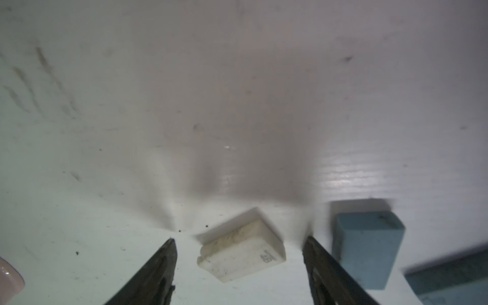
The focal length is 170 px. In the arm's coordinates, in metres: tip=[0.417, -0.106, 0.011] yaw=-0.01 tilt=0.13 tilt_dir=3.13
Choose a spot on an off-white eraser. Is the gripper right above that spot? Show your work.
Off-white eraser: at (248, 250)
Going straight down, the gripper lands at: (241, 247)
Gap right in the picture ≈ 0.004 m
Gap up in the picture ≈ 0.002 m
Picture right, in the arm's axes = (cos(yaw), sin(yaw)) = (cos(-0.01), sin(-0.01)) = (1.000, -0.010)
Picture up, in the arm's axes = (-sin(yaw), cos(yaw)) = (0.010, 1.000)
Move = gap right * picture right + gap up * picture up = 0.004 * (1.000, -0.010) + 0.002 * (0.010, 1.000) = (0.004, 0.002) m
New position = tip + move = (0.417, -0.106) + (0.004, 0.002) = (0.421, -0.104) m
Distance to move = sqrt(0.004^2 + 0.002^2) = 0.004 m
Lined up (within 0.02 m)? 0.004 < 0.02, so yes
